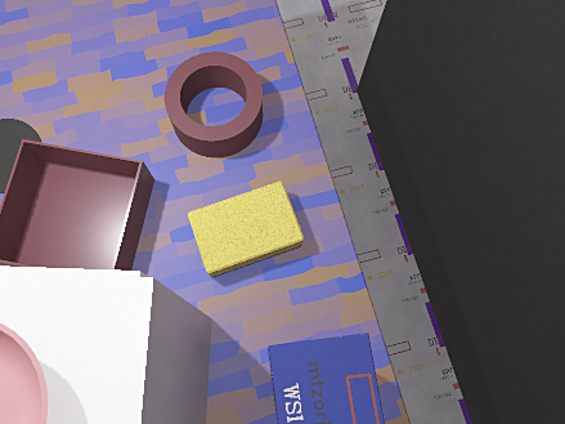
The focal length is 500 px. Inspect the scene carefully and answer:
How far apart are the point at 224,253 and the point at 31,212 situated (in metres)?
0.240

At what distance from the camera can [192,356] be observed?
0.405 meters

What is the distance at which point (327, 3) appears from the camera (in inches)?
54.27

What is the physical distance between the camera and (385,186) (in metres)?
1.235

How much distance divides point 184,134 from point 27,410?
0.369 m

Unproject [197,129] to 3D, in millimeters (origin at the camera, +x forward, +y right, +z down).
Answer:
(552, -95, -91)

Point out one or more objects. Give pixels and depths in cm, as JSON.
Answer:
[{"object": "sponge", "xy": [246, 230], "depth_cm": 53.4}, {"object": "bin", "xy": [71, 210], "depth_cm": 56.8}]

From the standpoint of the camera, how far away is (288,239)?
20.98 inches

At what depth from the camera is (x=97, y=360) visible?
0.815 ft

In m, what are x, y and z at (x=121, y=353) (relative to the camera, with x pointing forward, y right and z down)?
(0.249, -0.083, 0.073)

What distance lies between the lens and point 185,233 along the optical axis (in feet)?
1.862

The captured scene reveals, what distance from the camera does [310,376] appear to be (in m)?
0.324

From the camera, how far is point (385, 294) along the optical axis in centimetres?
116.0
